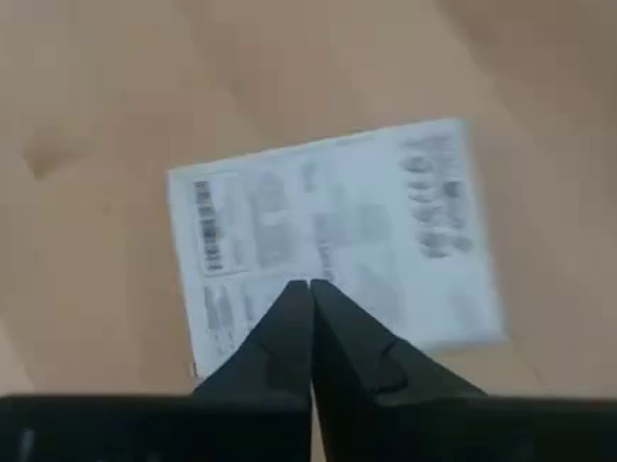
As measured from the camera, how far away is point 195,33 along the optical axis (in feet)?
0.650

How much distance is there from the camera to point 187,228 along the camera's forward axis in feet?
0.601

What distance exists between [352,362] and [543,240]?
0.497 ft

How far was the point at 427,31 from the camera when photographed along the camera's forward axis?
0.198m

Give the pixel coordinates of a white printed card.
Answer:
(339, 240)

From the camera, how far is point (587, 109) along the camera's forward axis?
19.6cm

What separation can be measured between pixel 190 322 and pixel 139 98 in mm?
100

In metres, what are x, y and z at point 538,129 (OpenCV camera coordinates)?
(0.091, -0.041, 0.195)

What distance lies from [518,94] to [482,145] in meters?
0.025

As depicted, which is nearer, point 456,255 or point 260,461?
point 260,461

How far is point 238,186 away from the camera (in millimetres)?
185

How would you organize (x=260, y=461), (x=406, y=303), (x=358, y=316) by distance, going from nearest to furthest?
(x=260, y=461) → (x=358, y=316) → (x=406, y=303)

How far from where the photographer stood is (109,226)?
7.63 inches

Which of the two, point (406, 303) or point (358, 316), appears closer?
point (358, 316)

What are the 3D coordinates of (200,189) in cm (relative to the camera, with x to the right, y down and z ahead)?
(-4.4, -1.7, 18.5)

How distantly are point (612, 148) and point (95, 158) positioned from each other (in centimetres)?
21.3

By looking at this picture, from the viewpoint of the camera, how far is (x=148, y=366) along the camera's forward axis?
19.1 centimetres

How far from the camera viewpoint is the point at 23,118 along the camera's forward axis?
0.196 m
